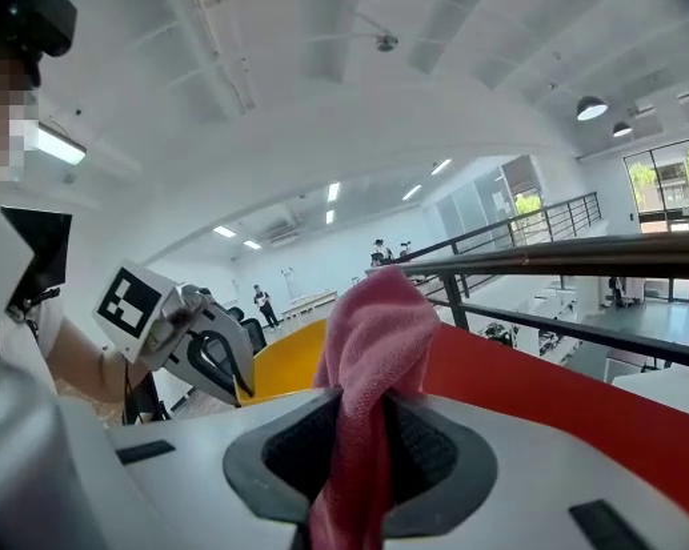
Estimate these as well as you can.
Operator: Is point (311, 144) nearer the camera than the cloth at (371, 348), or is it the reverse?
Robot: The cloth at (371, 348).
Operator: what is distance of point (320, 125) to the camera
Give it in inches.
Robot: 85.2 in.
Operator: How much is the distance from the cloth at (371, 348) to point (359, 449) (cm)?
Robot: 5.6 cm.
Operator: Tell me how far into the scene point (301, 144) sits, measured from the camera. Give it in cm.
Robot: 221.7 cm.
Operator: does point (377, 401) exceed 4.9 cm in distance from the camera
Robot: Yes.
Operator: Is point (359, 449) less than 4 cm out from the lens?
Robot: No.
